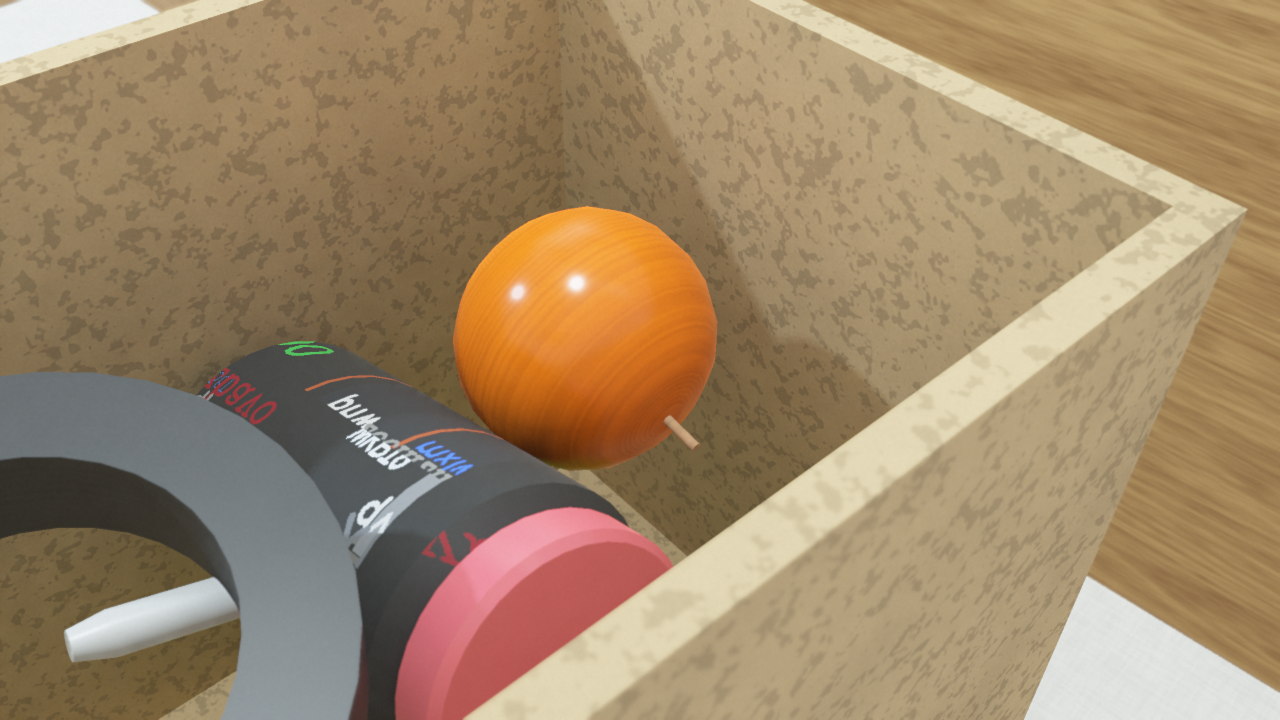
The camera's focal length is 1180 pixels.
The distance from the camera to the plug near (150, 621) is 21.1 cm.
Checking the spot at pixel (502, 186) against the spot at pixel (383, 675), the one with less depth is the spot at pixel (383, 675).
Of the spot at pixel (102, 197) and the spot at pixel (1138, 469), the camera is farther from the spot at pixel (1138, 469).
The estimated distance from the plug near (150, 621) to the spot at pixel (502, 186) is 18.1 cm.
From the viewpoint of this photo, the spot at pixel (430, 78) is 31.6 cm away.
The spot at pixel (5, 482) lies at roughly 21.0 cm from the camera.
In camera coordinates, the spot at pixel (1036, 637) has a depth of 28.7 cm.
